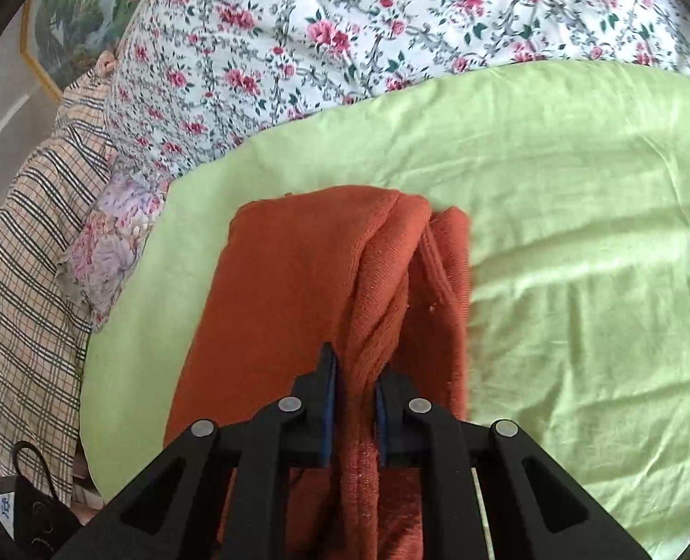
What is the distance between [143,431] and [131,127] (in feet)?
1.983

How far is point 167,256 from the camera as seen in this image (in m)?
0.449

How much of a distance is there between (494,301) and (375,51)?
0.876 ft

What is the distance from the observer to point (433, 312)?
13.4 cm

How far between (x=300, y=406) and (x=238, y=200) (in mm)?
336

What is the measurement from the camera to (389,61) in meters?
0.228

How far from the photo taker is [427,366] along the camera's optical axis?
12.6 cm

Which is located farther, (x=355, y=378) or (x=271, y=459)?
(x=355, y=378)

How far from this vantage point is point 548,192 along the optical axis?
138 millimetres

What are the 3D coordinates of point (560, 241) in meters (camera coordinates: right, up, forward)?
(0.121, 0.021, 0.125)

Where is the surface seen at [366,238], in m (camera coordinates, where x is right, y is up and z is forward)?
(0.010, 0.020, 0.132)

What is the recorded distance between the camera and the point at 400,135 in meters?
0.234

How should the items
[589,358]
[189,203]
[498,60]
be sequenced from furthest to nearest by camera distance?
[189,203]
[498,60]
[589,358]

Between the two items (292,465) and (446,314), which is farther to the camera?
(446,314)

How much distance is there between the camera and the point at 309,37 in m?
0.223

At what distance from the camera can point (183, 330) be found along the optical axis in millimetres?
320

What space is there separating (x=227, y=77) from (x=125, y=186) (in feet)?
1.669
